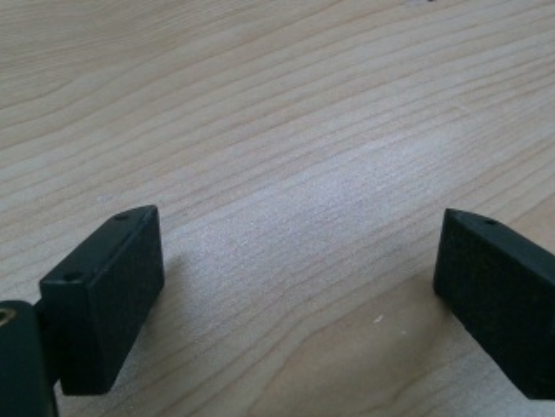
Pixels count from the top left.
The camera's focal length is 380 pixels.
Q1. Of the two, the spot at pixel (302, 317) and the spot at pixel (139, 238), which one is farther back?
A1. The spot at pixel (302, 317).

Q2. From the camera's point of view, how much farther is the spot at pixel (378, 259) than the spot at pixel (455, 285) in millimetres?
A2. 25 mm.

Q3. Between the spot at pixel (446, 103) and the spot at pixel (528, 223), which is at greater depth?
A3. The spot at pixel (446, 103).

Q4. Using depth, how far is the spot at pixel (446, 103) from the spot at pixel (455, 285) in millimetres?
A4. 82 mm.

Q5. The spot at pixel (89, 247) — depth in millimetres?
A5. 69 mm.

